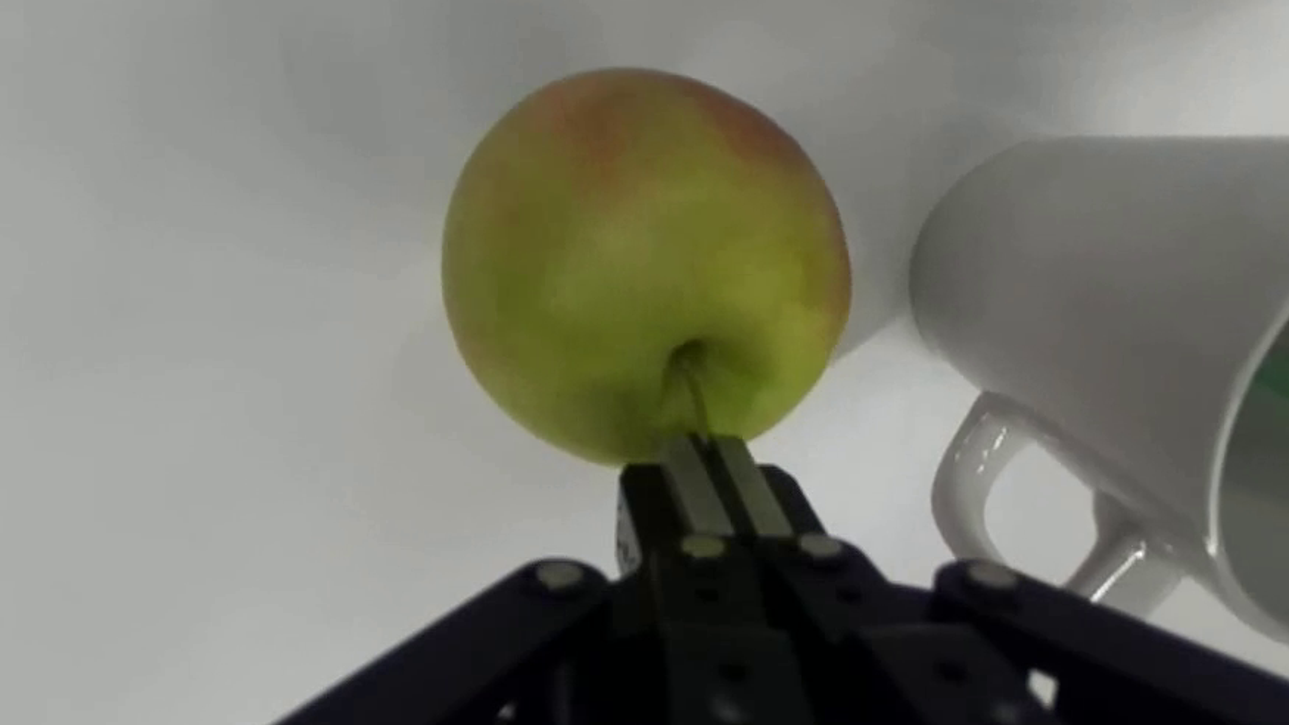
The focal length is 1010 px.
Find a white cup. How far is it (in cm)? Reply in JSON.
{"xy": [1189, 289], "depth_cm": 16.4}
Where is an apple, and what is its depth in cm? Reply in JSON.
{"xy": [645, 271], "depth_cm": 15.6}
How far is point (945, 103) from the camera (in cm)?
24.1
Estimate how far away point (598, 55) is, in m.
0.224
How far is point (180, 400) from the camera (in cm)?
23.4
